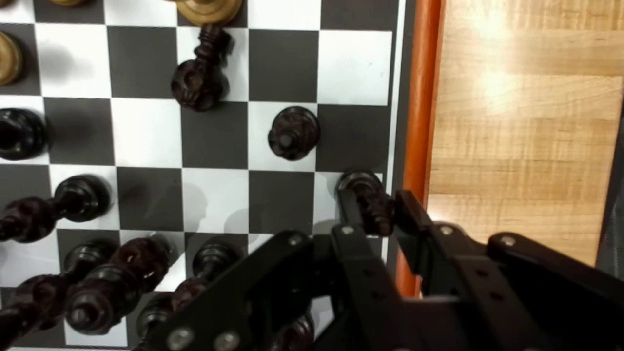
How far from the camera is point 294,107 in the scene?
200mm

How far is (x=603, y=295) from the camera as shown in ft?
0.308

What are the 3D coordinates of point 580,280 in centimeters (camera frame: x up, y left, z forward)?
(-2.9, -7.5, 10.0)

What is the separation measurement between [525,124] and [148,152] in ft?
0.752

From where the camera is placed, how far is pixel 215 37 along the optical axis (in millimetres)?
184

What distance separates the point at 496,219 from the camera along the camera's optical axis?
23.1 cm

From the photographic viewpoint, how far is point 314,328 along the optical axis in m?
0.227

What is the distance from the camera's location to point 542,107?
22.0cm

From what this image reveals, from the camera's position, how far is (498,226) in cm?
23.2

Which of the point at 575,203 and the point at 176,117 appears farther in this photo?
the point at 575,203

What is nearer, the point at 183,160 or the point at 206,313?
the point at 206,313

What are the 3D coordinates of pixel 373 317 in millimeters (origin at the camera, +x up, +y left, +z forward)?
(-31, -13, 78)

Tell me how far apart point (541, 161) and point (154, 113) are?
9.34 inches

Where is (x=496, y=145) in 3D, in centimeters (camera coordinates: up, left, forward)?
(1.9, -11.5, 22.3)

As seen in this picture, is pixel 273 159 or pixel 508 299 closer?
pixel 508 299

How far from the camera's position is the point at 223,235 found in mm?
219

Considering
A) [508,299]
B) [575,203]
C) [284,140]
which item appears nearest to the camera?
[508,299]

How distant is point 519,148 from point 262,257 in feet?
0.622

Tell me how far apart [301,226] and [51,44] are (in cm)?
17.5

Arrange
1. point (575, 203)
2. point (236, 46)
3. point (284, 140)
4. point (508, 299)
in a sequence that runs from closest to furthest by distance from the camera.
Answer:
point (508, 299) → point (284, 140) → point (236, 46) → point (575, 203)

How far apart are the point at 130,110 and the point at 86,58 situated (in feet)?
0.120

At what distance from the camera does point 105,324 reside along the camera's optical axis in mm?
160

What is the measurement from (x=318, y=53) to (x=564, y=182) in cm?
17.5
